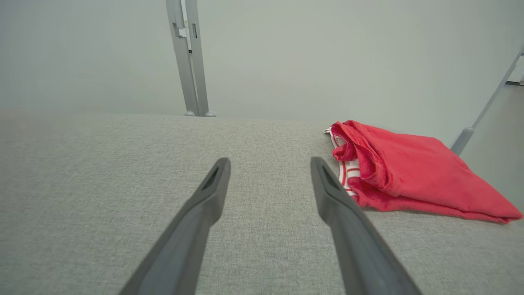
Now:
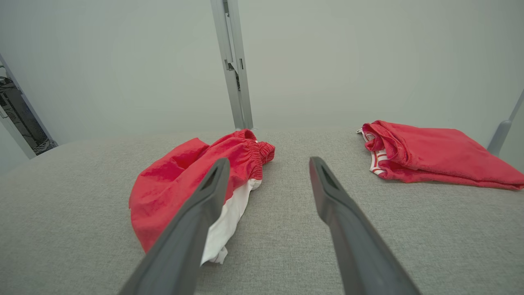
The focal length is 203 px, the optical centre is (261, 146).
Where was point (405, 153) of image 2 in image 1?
[385, 173]
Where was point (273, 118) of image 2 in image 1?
[232, 102]
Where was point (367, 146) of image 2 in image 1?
[336, 153]
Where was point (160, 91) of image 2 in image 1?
[88, 55]
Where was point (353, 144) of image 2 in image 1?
[318, 147]
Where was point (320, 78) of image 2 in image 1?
[289, 60]
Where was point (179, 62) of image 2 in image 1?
[113, 18]
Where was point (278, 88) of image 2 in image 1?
[239, 67]
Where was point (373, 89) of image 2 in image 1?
[345, 80]
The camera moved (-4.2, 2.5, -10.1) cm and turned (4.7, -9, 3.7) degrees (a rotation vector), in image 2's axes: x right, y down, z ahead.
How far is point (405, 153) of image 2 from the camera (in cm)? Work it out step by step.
In image 1: (385, 173)
Lens distortion: small
Without the rotation = (385, 173) rotated by (-4.7, 9, -3.7) degrees = (438, 184)
Shift in x = 438 - 405 = 33 px
Pixels from centre = 438 - 261 = 177 px
Depth = (focal length * move right - pixels from centre * move ahead) / shift = (203 * (-4.2) - 177 * (-10.1)) / 33 = (-852.6 - (-1787.7)) / 33 = 935.1 / 33 = 28.3 cm
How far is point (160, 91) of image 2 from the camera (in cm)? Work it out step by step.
In image 1: (88, 55)
Lens distortion: too large to triangulate
Depth ~ 79.1 cm
